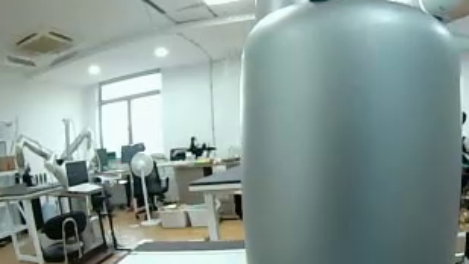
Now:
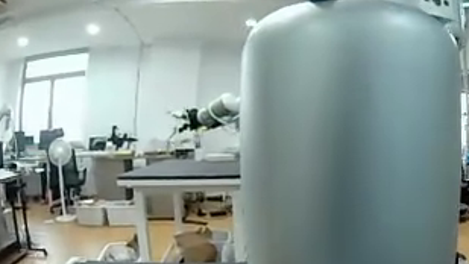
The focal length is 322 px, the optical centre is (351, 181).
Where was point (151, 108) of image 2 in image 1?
[227, 118]
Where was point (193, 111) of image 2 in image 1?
hidden
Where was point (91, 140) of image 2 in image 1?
[172, 151]
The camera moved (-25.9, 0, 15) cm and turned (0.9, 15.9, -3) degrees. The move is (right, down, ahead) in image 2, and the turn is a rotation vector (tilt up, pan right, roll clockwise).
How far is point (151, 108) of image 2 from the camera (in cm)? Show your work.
Match in image 1: (227, 118)
Lens distortion: too large to triangulate
Estimated depth ≈ 415.3 cm
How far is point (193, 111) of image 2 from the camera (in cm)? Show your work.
Match in image 1: hidden, so can't triangulate
Estimated depth ≈ 158.4 cm
